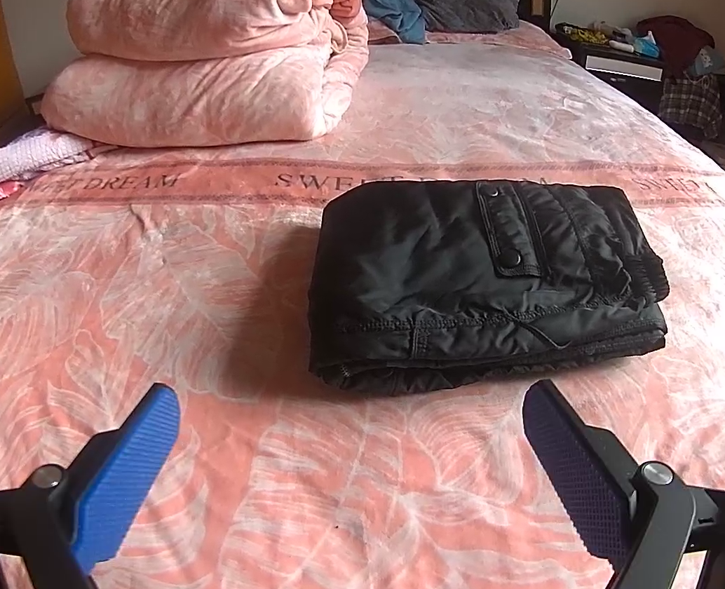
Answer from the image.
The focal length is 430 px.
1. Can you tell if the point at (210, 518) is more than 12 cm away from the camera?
yes
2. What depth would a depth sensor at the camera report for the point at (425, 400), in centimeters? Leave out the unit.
35.0
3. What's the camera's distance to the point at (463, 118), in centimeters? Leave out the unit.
77.7
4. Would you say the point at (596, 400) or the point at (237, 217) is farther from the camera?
point at (237, 217)
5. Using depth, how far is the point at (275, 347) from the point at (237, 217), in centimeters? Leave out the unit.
23.3
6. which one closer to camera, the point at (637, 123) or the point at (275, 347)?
point at (275, 347)
